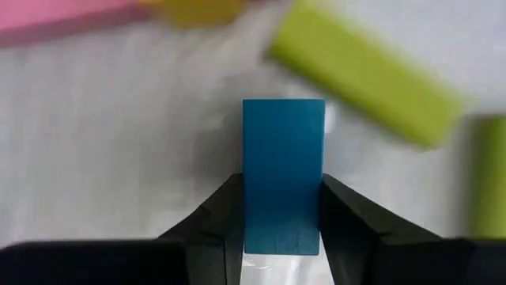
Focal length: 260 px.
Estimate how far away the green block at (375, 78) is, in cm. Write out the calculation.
Real span ~ 7.6 cm
Edge pixels: (283, 22), (452, 125)
Apparent span = sqrt((452 - 283)**2 + (125 - 22)**2) = 198 px
Distance from the camera = focal length * real span / apparent span = 260 * 7.6 / 198 = 10.0 cm
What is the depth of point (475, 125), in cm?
11.2
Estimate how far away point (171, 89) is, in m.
0.109
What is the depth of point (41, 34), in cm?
10.3
